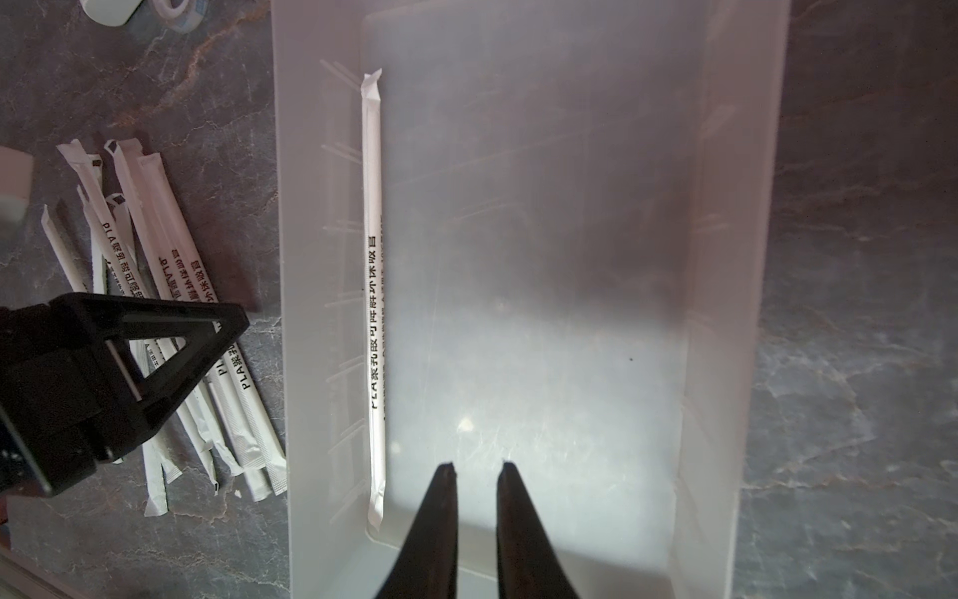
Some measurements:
the move, not forward, that aims the claw at the translucent storage box at pixel x=580, y=121 (cm)? Answer: Right by 4.8 centimetres, up by 8.5 centimetres
What forward advance puts the fingertips level with the translucent storage box at pixel x=580, y=121 (cm)? Answer: Roughly 10.9 centimetres
